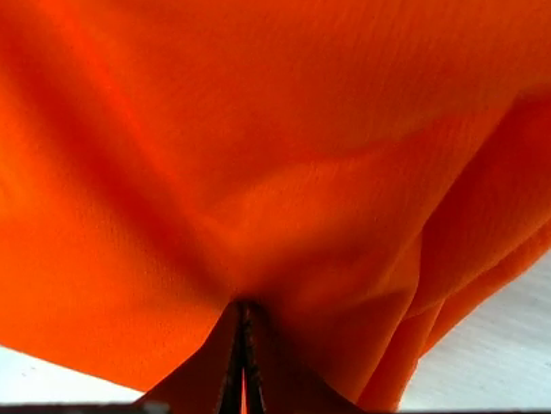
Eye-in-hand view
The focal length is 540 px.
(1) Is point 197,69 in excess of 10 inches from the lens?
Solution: No.
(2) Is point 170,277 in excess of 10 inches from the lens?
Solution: No.
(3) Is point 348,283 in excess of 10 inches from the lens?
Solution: No.
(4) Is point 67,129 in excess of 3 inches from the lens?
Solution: Yes.
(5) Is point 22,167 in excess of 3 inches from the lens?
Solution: Yes.
